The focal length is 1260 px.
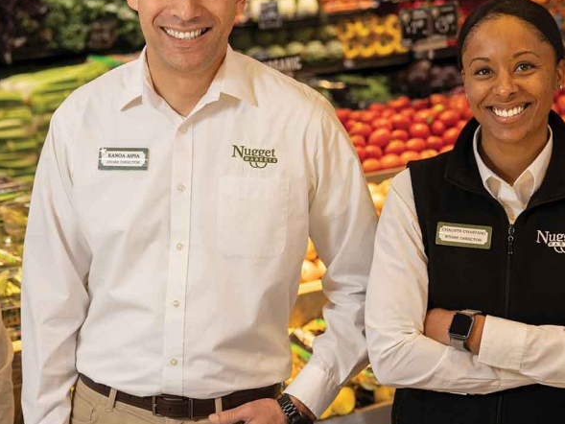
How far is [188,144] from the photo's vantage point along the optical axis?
7.79 feet

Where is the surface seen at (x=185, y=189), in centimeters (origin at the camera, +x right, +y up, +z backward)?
(-18, 4, -236)

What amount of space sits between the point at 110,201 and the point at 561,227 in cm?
86

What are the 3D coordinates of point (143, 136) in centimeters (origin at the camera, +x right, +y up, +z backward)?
(-26, 14, -238)

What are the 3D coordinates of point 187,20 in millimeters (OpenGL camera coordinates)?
(-169, 341, -2240)

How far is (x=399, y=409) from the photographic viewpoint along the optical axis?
2570mm

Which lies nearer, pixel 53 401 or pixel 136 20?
pixel 53 401

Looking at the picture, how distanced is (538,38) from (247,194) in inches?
24.6

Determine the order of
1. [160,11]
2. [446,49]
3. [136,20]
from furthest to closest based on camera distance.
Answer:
[446,49] → [136,20] → [160,11]

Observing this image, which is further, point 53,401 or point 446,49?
point 446,49

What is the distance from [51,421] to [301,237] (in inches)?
23.9

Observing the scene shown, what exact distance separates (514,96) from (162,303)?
0.77m

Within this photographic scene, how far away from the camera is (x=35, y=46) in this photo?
600 cm

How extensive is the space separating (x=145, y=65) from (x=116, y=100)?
86mm

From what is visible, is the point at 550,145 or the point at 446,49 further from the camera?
the point at 446,49

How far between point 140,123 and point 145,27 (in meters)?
0.19

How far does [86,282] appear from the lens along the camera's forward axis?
2497 mm

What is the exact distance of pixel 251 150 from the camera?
2389 mm

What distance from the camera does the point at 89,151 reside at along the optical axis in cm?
239

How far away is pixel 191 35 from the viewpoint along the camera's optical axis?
2263 mm

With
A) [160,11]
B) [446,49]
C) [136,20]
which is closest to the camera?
[160,11]

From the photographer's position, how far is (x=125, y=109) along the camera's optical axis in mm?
2397

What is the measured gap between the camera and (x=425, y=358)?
240cm
